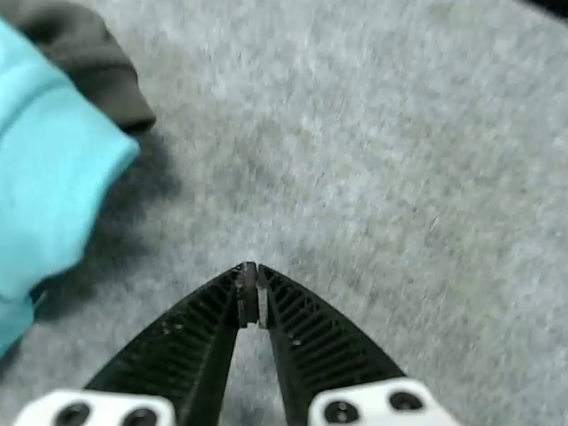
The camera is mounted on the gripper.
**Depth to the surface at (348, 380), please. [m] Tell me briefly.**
Roughly 0.084 m from the viewpoint.

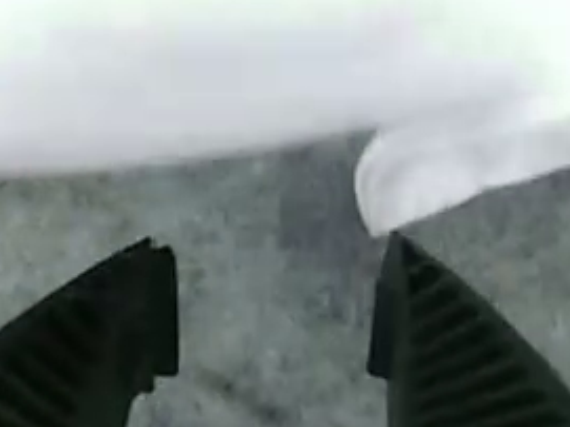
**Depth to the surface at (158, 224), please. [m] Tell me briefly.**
Roughly 0.146 m from the viewpoint.

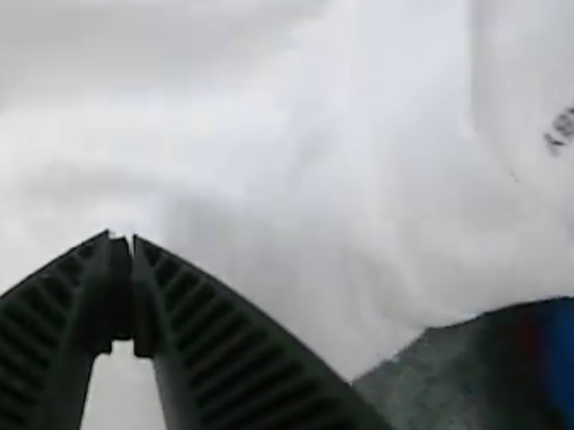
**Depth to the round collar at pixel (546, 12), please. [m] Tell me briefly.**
Roughly 0.139 m from the viewpoint.

